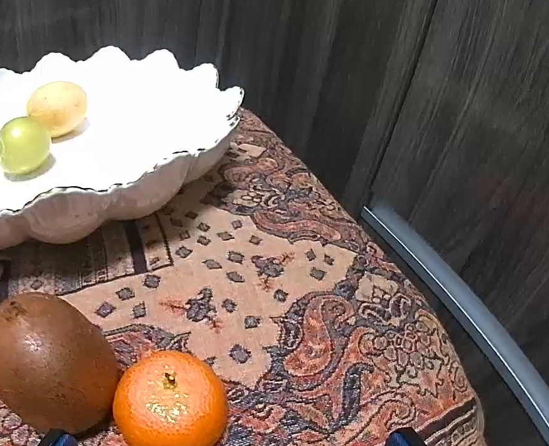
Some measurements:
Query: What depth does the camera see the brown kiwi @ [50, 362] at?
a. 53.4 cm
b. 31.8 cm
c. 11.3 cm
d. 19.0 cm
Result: c
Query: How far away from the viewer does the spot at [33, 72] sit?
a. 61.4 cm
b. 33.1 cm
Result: b
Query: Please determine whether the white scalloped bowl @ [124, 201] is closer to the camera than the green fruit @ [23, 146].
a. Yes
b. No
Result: a
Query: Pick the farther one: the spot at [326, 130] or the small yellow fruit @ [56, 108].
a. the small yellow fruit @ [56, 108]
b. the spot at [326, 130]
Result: b
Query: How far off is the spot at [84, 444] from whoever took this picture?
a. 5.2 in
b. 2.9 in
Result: a
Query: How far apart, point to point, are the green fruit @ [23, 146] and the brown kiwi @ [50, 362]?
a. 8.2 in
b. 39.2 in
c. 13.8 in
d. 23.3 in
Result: a
